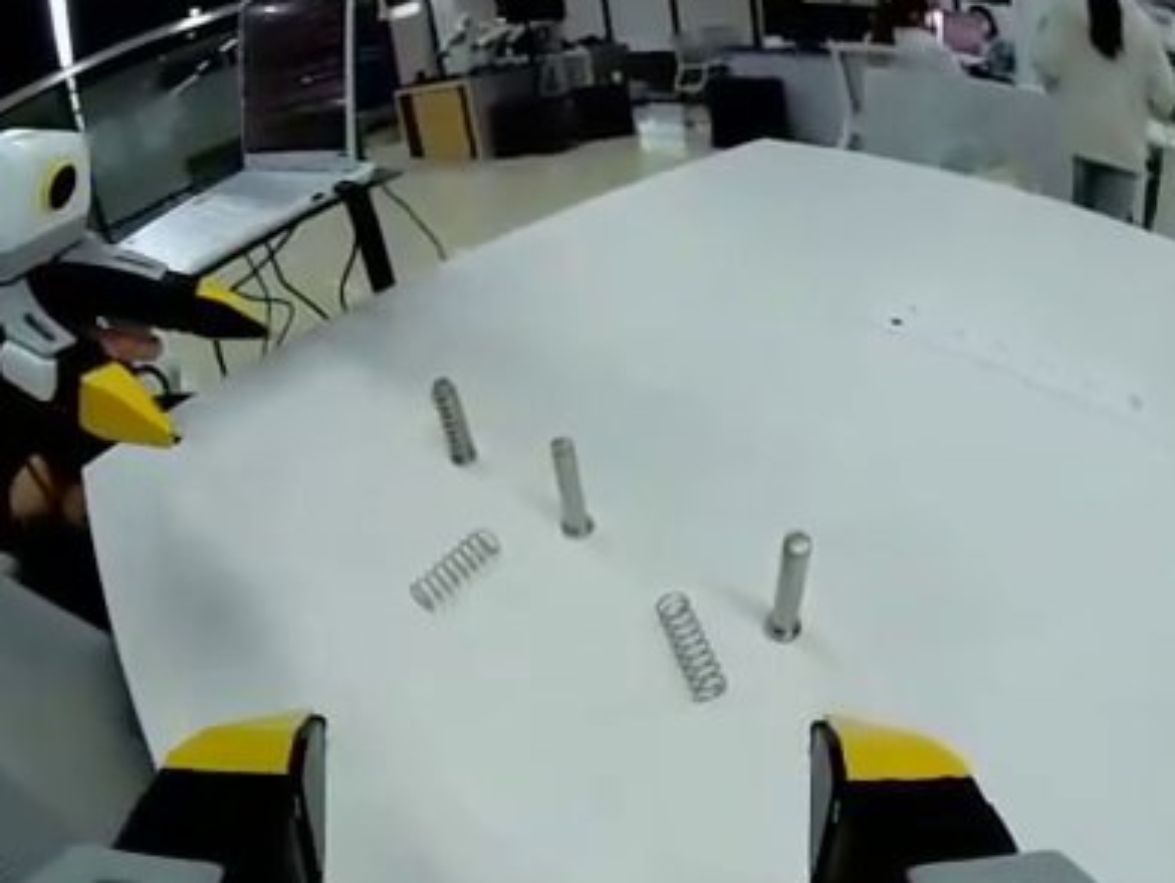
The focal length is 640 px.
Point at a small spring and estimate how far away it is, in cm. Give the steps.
Pixel: (465, 559)
Edges: (417, 602), (492, 536)
Size in the image = sqrt((492 - 417)^2 + (602 - 536)^2) = 100 px
True size ≈ 5.5 cm
Distance from the camera = focal length * true size / size in the image = 640 * 5.5 / 100 = 35.2 cm
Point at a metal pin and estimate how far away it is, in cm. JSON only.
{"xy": [793, 559], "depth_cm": 23.6}
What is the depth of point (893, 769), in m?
0.075
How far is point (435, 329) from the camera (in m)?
0.578
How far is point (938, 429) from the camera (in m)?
0.355
